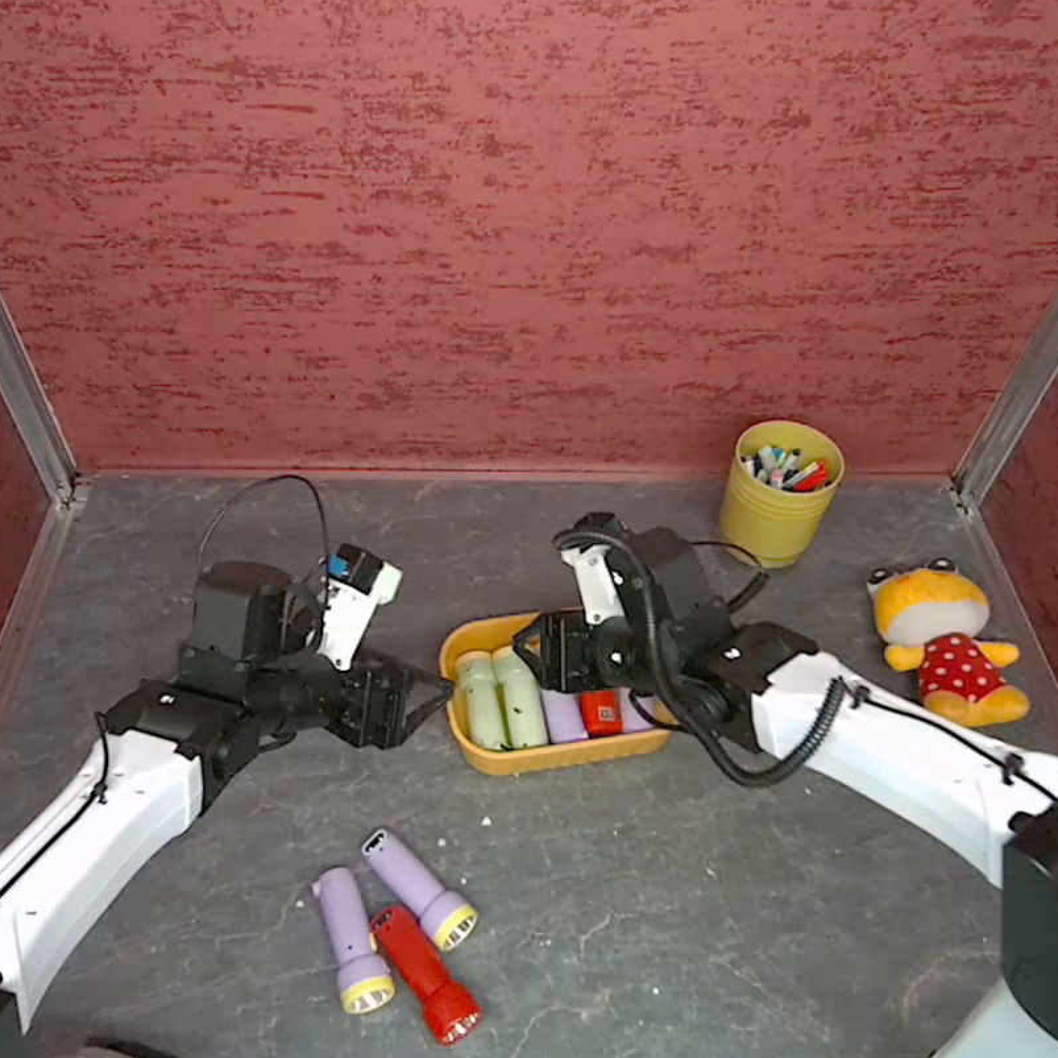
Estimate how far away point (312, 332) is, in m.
1.088
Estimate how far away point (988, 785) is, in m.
0.499
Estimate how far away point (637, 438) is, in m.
1.222
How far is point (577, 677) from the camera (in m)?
0.779
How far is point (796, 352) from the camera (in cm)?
111.0
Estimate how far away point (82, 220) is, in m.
0.985
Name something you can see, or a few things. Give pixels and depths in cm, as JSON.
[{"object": "purple flashlight", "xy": [365, 980], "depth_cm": 80.7}, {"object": "red flashlight", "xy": [452, 1008], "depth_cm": 80.1}, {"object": "pens in cup", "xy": [785, 471], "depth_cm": 110.2}, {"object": "yellow pen cup", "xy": [779, 496], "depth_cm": 103.6}]
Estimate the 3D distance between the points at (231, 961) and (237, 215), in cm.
72.8
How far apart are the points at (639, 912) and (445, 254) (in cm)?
68.7
